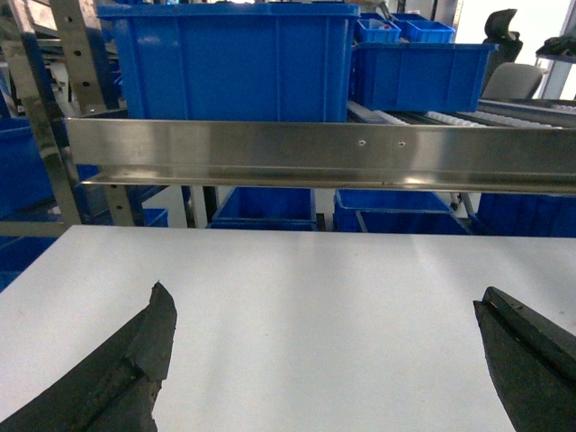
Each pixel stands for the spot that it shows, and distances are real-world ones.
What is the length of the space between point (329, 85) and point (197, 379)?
411 mm

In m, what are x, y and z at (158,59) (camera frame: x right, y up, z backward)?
(-0.193, 0.231, -0.506)

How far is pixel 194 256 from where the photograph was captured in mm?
555

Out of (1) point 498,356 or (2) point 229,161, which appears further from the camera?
(2) point 229,161

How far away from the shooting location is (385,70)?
959 millimetres

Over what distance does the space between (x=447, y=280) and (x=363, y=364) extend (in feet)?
0.67

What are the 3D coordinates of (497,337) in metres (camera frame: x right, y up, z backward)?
(0.050, -0.028, -0.090)

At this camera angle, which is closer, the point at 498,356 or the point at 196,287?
the point at 498,356

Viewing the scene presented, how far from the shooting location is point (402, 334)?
0.42m

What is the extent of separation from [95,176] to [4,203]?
0.32 meters

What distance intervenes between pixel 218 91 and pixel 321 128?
0.518ft

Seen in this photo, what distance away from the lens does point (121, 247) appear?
575mm

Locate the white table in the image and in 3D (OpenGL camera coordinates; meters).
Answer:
(324, 289), at (0.037, -0.088, -0.492)

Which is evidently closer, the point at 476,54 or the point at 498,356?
the point at 498,356

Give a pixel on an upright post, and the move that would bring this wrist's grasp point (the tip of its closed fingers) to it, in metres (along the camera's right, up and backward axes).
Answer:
(85, 54), offset (-0.361, 0.307, -0.502)

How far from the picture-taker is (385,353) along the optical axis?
15.74 inches

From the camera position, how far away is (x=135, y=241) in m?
0.59

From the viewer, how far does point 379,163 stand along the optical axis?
544 mm

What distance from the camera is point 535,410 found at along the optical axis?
77mm
